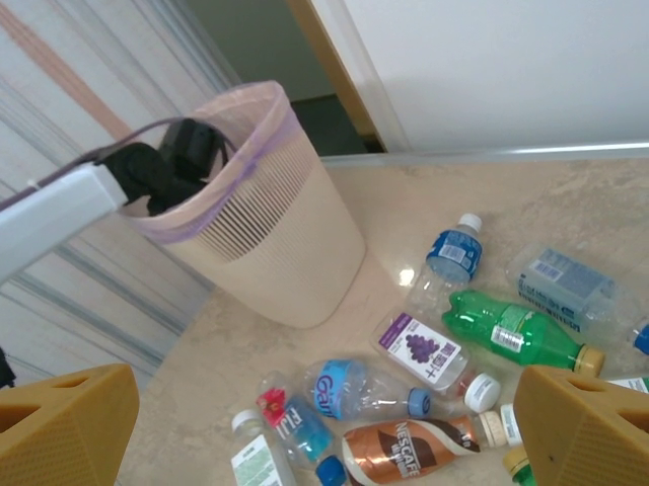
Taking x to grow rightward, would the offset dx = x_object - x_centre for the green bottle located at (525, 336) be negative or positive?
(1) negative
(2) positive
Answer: (2) positive
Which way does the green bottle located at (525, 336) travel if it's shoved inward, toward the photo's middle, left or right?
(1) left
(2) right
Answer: (1) left
